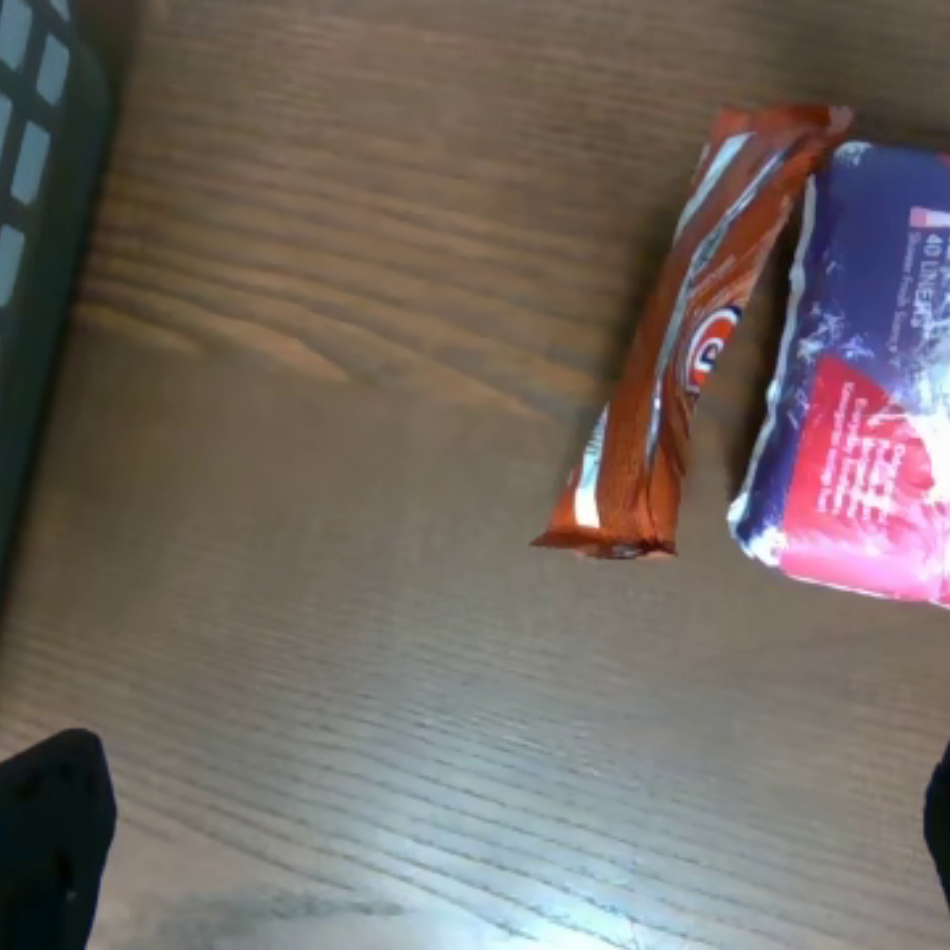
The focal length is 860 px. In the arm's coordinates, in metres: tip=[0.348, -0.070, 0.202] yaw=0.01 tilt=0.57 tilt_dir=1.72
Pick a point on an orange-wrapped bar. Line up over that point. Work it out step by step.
Orange-wrapped bar: pixel (690, 333)
Spot straight below the gripper: (564, 638)
Gap right in the image ≈ 0.043 m
Gap up in the image ≈ 0.104 m
Image right, in the arm's axes = (cos(yaw), sin(yaw)) = (cos(0.01), sin(0.01)) = (1.000, 0.010)
Image up, in the arm's axes = (-sin(yaw), cos(yaw)) = (-0.010, 1.000)
Move = gap right × image right + gap up × image up = 0.043 × (1.000, 0.010) + 0.104 × (-0.010, 1.000) = (0.042, 0.104) m
Goal = tip + move = (0.348, -0.070) + (0.042, 0.104) = (0.390, 0.034) m
Distance to move = √(0.042² + 0.104²) = 0.112 m
Lined up before the move (within 0.02 m)? 0.112 ≥ 0.02, so no
